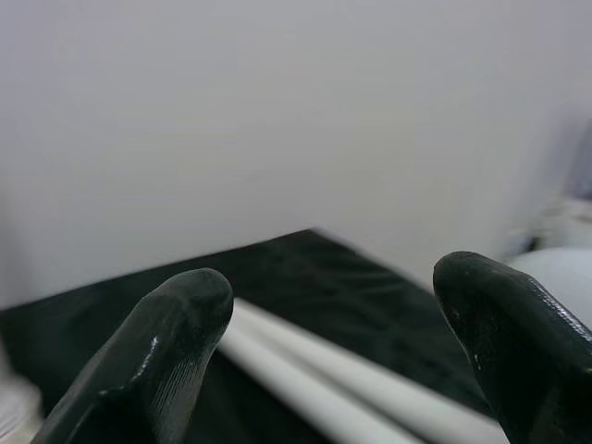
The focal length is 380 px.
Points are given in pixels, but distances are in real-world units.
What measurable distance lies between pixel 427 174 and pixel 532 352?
2.629 feet

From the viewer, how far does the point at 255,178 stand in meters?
0.550

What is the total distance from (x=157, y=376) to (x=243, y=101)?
1.522ft

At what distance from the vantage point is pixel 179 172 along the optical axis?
471 mm

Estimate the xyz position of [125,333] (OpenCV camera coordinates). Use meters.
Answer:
(-0.031, 0.020, 0.066)

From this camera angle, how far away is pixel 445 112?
0.785 m

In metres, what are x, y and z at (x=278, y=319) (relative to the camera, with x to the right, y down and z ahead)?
(-0.024, 0.107, 0.415)

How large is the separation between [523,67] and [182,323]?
1016 millimetres

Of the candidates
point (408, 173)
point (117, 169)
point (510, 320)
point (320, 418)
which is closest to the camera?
point (510, 320)

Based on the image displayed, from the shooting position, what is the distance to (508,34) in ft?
2.631

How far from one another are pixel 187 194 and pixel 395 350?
0.315 metres

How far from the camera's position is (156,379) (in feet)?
0.200

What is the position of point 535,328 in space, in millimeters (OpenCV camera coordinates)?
(41, 18, 65)

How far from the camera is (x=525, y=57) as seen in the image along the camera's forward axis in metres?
0.848

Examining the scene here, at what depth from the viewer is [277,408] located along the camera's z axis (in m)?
0.310

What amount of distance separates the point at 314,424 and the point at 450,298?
243 mm

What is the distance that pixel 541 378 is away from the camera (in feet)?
0.205

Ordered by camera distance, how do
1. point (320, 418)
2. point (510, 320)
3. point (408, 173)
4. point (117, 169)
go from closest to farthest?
point (510, 320), point (320, 418), point (117, 169), point (408, 173)

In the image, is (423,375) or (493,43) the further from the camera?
(493,43)

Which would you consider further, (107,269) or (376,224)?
(376,224)

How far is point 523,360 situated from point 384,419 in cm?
24.6

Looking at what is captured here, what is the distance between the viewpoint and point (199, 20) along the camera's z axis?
0.413 m

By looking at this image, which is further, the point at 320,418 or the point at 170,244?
the point at 170,244
